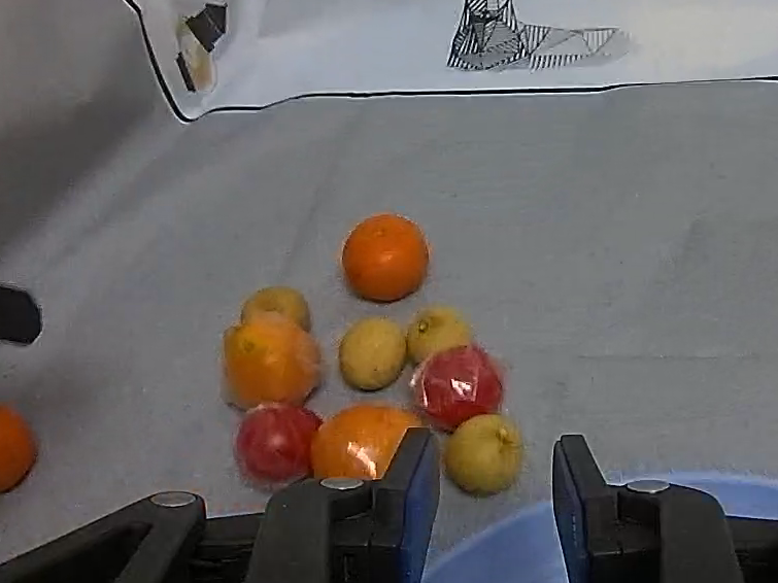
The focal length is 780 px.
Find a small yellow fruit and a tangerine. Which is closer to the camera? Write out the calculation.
Small yellow fruit: pixel (375, 344), depth: about 29.3 cm
Tangerine: pixel (386, 251), depth: about 32.6 cm
Compare the depths: 29.3 < 32.6
Answer: small yellow fruit
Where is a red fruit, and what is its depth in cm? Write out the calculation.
Location: (454, 386)
Edges: (414, 403), (497, 369)
Apparent size = sqrt((497 - 414)^2 + (403 - 369)^2) = 90 px
Real size: about 3.2 cm
Distance from the camera = focal length * real size / apparent size = 780 * 3.2 / 90 = 27.7 cm
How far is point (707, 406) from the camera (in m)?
0.28
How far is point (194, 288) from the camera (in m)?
0.36
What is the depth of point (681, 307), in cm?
31.2
